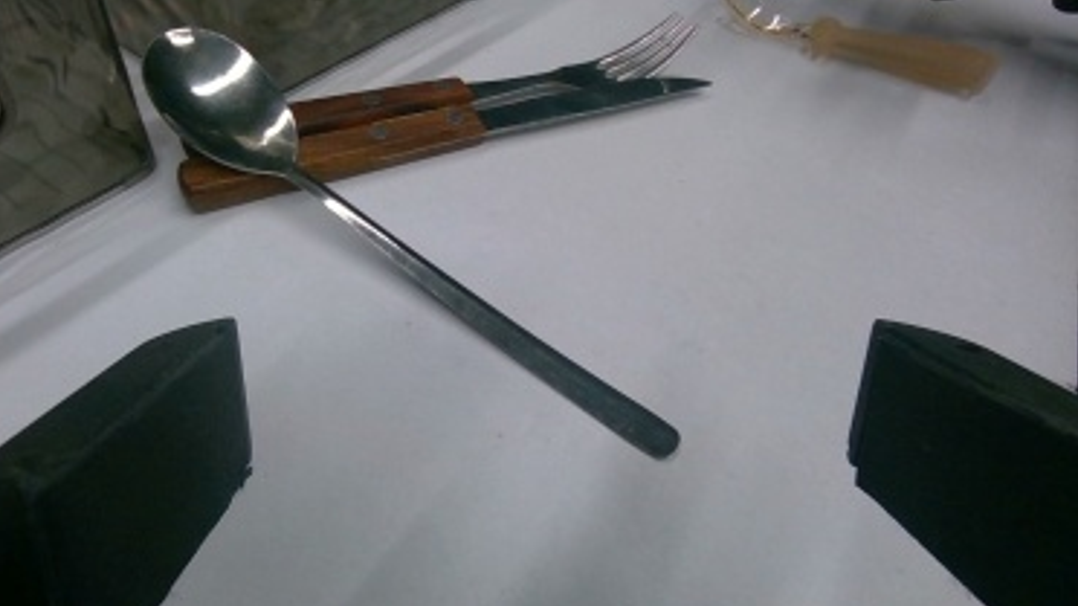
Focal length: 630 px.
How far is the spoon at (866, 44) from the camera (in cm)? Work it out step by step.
Physical span ≈ 12.4 cm
Edge pixels: (728, 5), (990, 79)
Span in pixels = sqrt((990 - 728)^2 + (79 - 5)^2) = 272 px
Depth = focal length * physical span / span in pixels = 630 * 12.4 / 272 = 28.7 cm
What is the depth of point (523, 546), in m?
0.135
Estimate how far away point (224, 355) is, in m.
0.076
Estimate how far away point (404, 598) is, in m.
0.126
